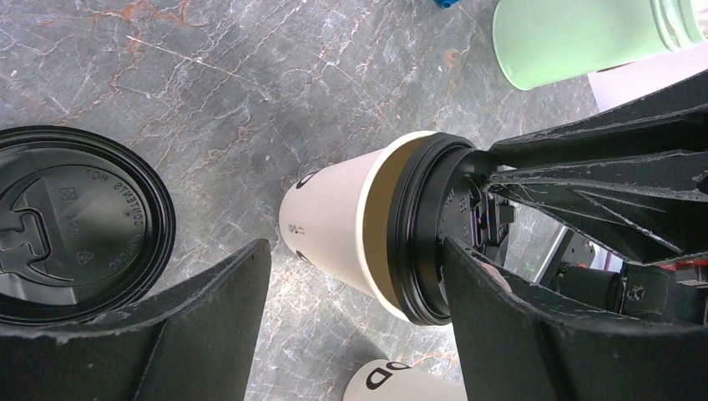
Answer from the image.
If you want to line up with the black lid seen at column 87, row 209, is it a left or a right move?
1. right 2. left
2
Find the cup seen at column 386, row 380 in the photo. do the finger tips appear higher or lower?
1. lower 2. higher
2
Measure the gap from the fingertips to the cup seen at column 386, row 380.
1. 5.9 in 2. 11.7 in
1
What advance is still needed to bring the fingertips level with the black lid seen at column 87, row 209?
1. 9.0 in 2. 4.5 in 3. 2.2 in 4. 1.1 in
4
